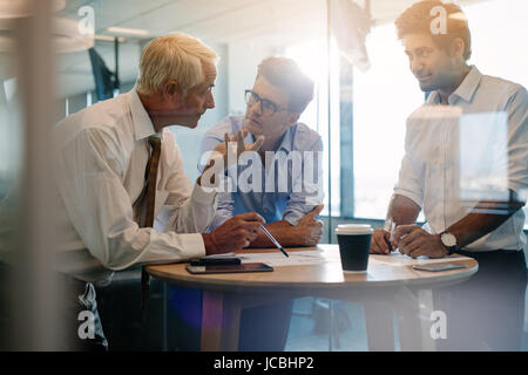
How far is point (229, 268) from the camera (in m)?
1.279
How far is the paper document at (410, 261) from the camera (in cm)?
149.9
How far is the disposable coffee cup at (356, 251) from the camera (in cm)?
128.3
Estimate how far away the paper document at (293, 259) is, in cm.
153.8
